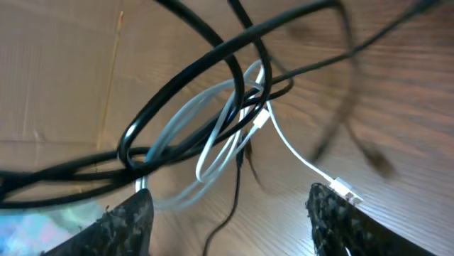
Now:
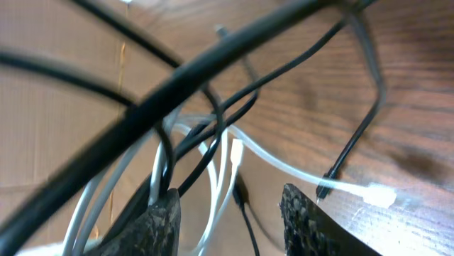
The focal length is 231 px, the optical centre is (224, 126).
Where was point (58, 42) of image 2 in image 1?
out of view
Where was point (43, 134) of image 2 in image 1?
[35, 90]
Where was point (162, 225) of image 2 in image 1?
on the gripper
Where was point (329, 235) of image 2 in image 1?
on the gripper
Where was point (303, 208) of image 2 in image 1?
on the gripper
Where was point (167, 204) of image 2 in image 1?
on the gripper
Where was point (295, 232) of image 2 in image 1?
on the gripper
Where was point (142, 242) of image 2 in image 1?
on the gripper
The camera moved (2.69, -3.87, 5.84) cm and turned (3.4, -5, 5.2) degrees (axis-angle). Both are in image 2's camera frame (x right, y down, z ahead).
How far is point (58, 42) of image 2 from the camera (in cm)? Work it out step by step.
Match in image 1: out of view, so can't triangulate
Estimated depth ≈ 67.0 cm
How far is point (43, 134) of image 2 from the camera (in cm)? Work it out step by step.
Match in image 1: (35, 90)
Lens distortion: small
Corrected for the turn = (35, 90) rotated by (-3.4, 5, -5.2) degrees = (66, 121)
Shift in x = 66 - 43 = 23 px
Pixels from centre = 66 - 224 = -158 px
Depth = (focal length × move right - pixels from centre × move ahead) / shift = (231 × 2.69 - (-158) × 5.84) / 23 = (621.39 - (-922.72)) / 23 = 1544.11 / 23 = 67.1 cm
